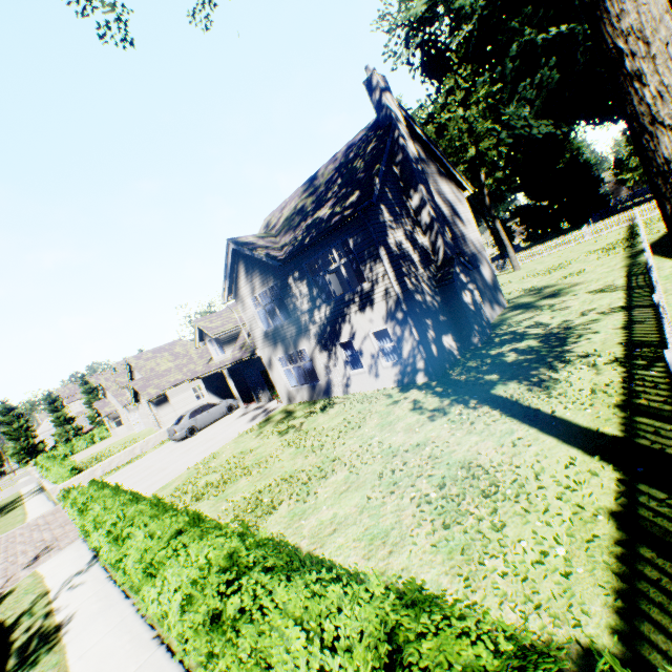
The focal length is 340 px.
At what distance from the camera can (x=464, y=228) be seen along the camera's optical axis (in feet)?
59.5

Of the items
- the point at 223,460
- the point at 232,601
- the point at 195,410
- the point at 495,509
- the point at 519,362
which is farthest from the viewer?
the point at 195,410

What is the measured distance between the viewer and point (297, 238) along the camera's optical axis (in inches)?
595

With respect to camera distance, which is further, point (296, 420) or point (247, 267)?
point (247, 267)

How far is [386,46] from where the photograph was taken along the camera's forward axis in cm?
2992

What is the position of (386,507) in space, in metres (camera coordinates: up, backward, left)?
(-3.40, -6.66, -1.01)

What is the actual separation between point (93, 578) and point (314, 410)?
9.28 meters

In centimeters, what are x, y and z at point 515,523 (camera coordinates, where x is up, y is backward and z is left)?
(-280, -503, -268)

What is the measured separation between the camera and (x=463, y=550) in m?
4.95

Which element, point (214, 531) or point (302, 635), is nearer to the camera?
point (302, 635)

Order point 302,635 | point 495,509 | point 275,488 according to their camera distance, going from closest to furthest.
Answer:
point 302,635 < point 495,509 < point 275,488

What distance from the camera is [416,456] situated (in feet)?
26.3

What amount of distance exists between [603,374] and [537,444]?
10.1 ft

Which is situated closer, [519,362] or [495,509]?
[495,509]

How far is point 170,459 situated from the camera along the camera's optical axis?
18.7 m

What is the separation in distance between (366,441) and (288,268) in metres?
8.97

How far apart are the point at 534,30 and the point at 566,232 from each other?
37.2 meters

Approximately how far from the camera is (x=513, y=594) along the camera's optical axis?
405 centimetres

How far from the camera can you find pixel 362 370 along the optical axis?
48.4ft

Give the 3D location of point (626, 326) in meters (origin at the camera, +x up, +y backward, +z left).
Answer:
(0.30, -10.03, -8.67)

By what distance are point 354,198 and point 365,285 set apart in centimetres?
321

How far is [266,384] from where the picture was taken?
2256 cm

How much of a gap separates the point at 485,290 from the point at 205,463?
1638 centimetres
